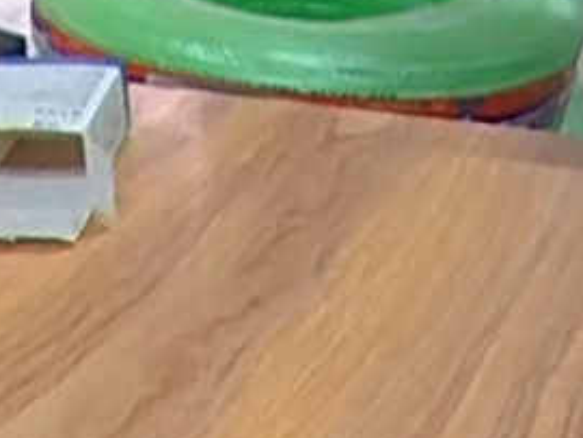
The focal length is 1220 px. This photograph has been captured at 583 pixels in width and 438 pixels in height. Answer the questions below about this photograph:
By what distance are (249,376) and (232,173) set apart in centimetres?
24.1

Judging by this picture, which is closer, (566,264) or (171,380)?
(171,380)

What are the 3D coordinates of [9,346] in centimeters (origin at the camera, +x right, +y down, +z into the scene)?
(-12.9, 5.8, 55.7)

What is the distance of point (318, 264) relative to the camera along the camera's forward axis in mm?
621

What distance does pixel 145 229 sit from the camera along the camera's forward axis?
0.673 meters

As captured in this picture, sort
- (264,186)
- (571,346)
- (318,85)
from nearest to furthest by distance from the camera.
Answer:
(571,346) < (264,186) < (318,85)

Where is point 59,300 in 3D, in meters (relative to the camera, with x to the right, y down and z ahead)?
(-0.114, 0.040, 0.597)

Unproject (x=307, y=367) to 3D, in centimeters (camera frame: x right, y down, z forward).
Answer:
(0.7, 6.5, 53.3)

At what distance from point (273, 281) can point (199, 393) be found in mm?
101

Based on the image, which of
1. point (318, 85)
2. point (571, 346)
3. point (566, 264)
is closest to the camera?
point (571, 346)

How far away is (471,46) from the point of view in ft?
3.620

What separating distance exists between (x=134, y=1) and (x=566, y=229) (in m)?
0.518

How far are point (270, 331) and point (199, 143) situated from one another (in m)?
0.253

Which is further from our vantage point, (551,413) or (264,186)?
(264,186)

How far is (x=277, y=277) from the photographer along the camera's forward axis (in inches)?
24.01

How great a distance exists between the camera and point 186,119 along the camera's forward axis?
0.838 m

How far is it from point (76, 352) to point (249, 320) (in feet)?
0.271

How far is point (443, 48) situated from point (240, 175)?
371mm

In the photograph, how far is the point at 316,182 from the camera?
28.57 inches

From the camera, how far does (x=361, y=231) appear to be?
66.6cm

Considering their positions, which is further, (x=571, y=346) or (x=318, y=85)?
(x=318, y=85)

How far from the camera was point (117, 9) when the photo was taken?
3.476 feet

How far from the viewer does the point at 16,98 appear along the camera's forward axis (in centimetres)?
72.7
